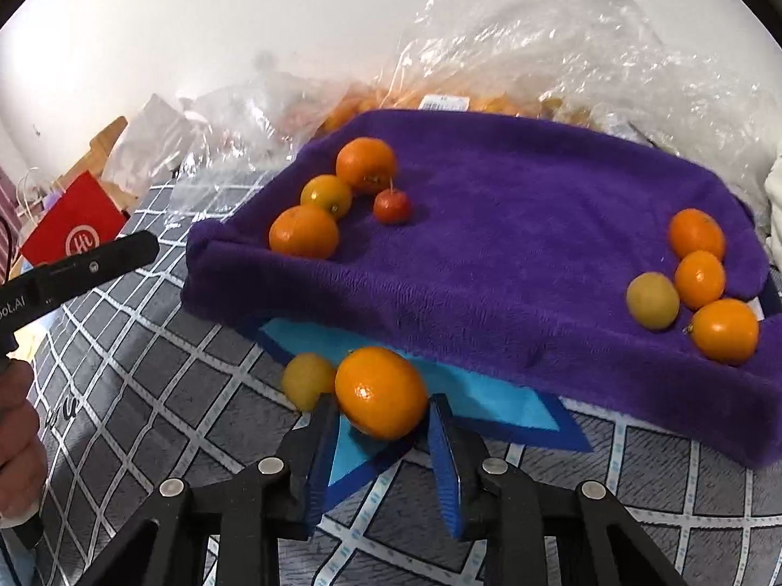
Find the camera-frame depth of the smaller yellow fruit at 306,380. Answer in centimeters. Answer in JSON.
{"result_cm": 12.7}

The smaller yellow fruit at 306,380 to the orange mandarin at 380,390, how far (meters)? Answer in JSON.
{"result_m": 0.035}

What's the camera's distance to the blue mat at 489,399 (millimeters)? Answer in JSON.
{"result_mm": 126}

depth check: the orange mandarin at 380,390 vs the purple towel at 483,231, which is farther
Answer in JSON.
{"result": "purple towel"}

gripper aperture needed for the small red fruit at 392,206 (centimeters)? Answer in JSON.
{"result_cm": 2.4}

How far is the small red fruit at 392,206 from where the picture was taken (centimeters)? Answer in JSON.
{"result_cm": 19.1}

